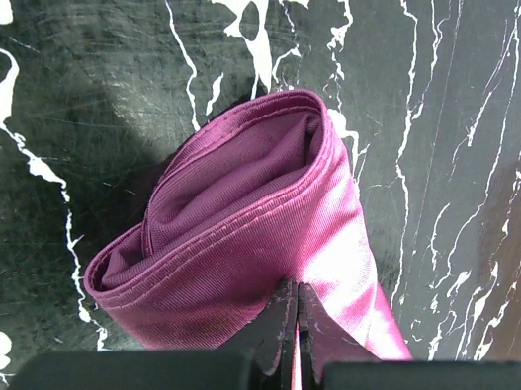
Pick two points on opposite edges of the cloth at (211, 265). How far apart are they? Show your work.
Physical span ≈ 9.2 cm
Opposite edges: (97, 301), (362, 219)
Span in pixels = √((362 - 97)² + (301 - 219)²) = 277 px
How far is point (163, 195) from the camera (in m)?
0.11
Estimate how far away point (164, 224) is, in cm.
11.4
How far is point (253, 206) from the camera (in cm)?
11.3
